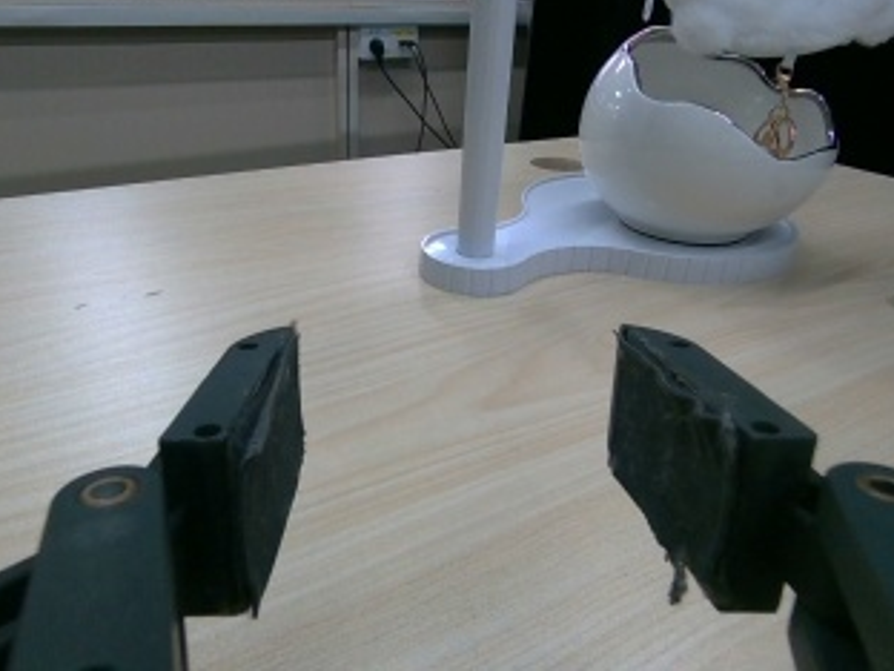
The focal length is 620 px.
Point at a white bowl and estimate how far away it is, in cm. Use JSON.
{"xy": [694, 184], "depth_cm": 31.0}
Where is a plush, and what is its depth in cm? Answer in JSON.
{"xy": [757, 18], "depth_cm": 29.3}
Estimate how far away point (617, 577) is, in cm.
16.4
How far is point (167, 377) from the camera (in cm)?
23.9
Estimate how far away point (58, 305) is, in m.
0.287
